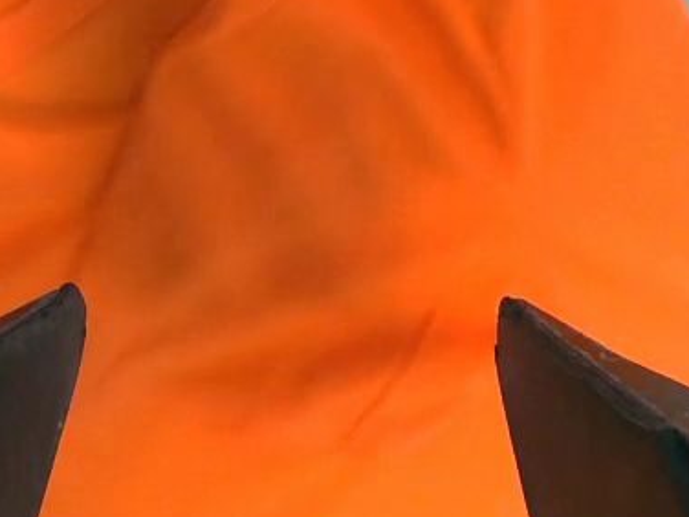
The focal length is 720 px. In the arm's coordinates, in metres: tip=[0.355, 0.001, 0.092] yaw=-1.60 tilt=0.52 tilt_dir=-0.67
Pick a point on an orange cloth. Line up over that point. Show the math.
Orange cloth: at (415, 90)
Where the gripper would land: (219, 179)
Gap right in the image ≈ 0.059 m
Gap up in the image ≈ 0.022 m
Image right, in the arm's axes = (cos(yaw), sin(yaw)) = (cos(-1.60), sin(-1.60)) = (-0.029, -1.000)
Image up, in the arm's axes = (-sin(yaw), cos(yaw)) = (1.000, -0.029)
Move = gap right · image right + gap up · image up = 0.059 · (-0.029, -1.000) + 0.022 · (1.000, -0.029) = (0.020, -0.060) m
Target = tip + move = (0.355, 0.001) + (0.020, -0.060) = (0.375, -0.059) m
Length of the move = √(0.020² + (-0.060)²) = 0.063 m
Already lined up (within 0.02 m)? 0.063 ≥ 0.02, so no
